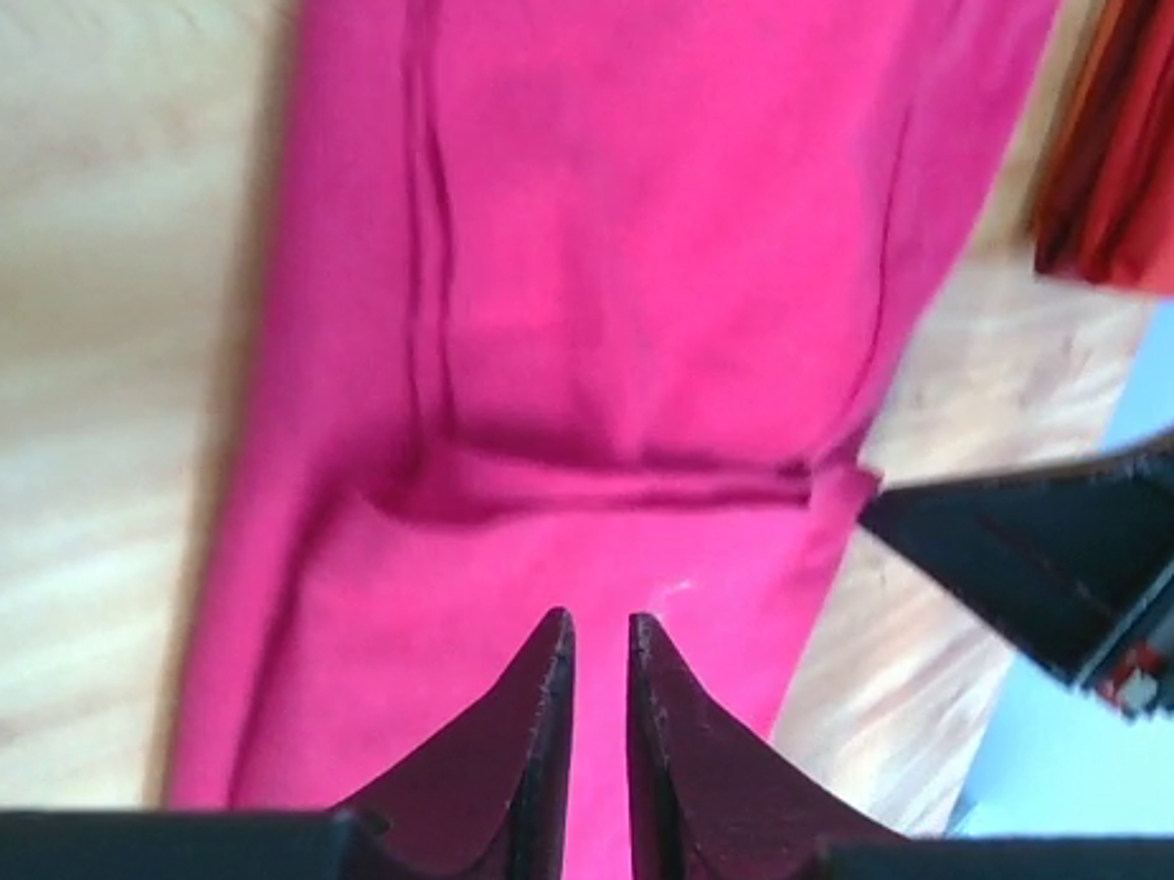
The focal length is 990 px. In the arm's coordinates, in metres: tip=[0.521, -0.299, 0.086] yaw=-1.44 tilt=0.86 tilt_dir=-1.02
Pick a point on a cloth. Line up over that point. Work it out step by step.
Cloth: at (642, 155)
Where the gripper would land: (374, 501)
Offset right in the image ≈ 0.068 m
Offset up in the image ≈ 0.053 m
Image right, in the arm's axes = (cos(yaw), sin(yaw)) = (cos(-1.44), sin(-1.44)) = (0.130, -0.991)
Image up, in the arm's axes = (-sin(yaw), cos(yaw)) = (0.991, 0.130)
Move = offset right × image right + offset up × image up = 0.068 × (0.130, -0.991) + 0.053 × (0.991, 0.130) = (0.061, -0.060) m
New position = tip + move = (0.521, -0.299) + (0.061, -0.060) = (0.582, -0.359) m
Length of the move = √(0.061² + (-0.060)²) = 0.086 m
Already lined up (within 0.02 m)? 0.086 ≥ 0.02, so no
